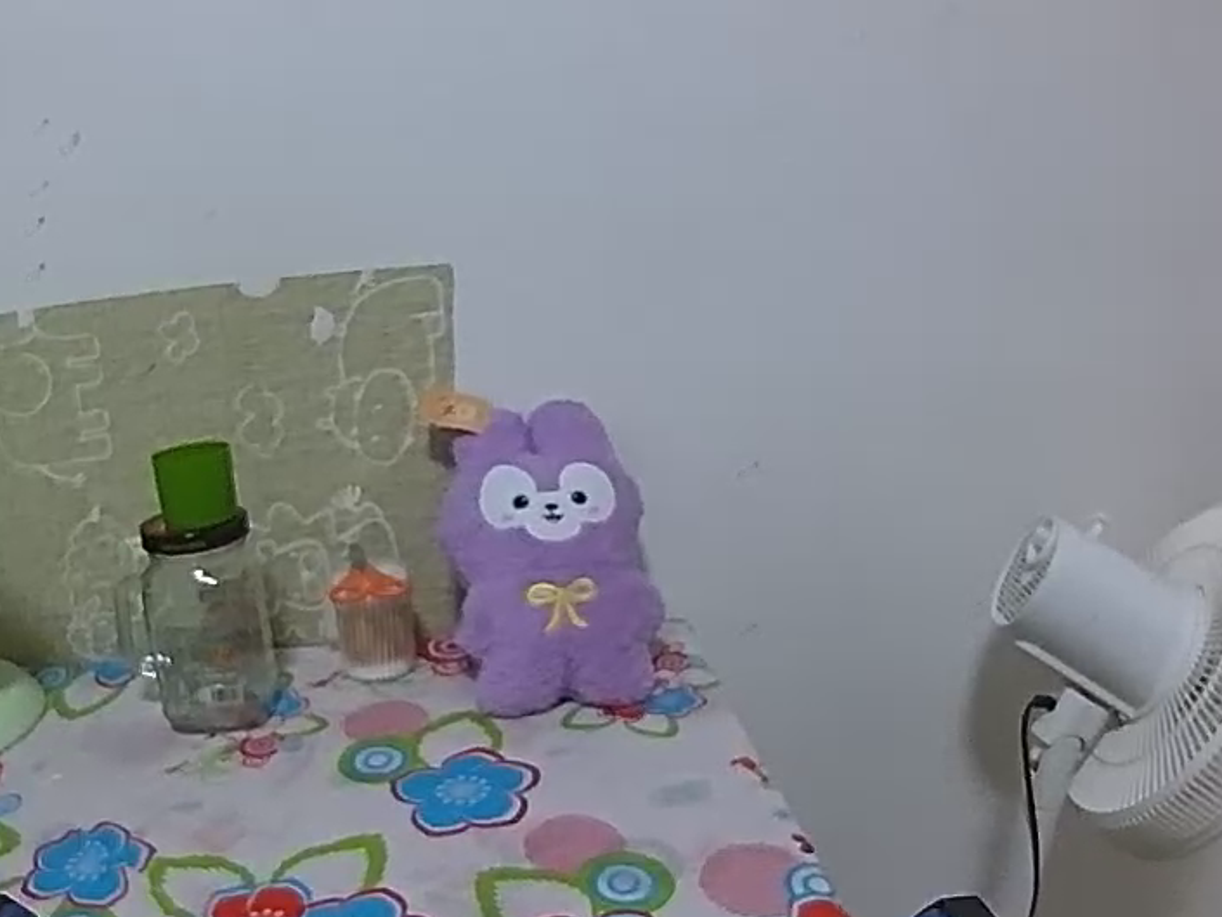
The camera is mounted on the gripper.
Straight-line distance, the purple plush toy at pixel column 541, row 517 to the white fan at pixel column 1195, row 657: 49.3 cm.
